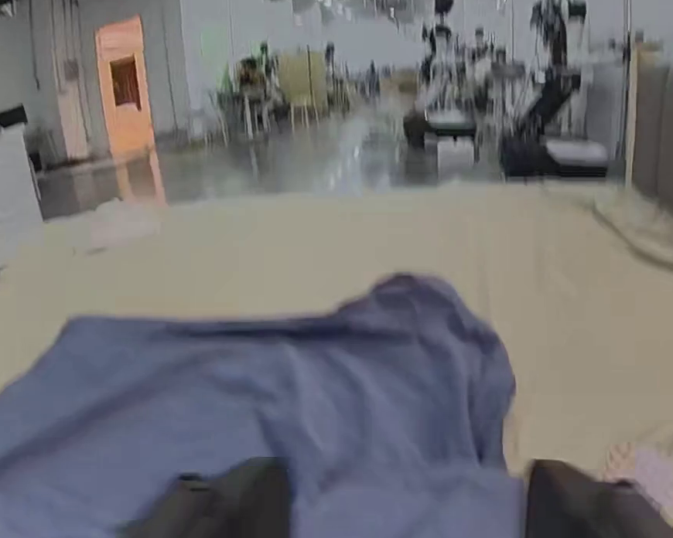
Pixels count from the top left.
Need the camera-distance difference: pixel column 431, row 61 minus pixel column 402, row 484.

356.3 cm.

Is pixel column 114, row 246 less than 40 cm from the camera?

No.

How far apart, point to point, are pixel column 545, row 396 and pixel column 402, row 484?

17.8 cm.

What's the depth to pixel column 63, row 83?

645.9 cm.

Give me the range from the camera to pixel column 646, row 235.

69.1 cm.

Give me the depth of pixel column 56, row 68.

629.3 cm.

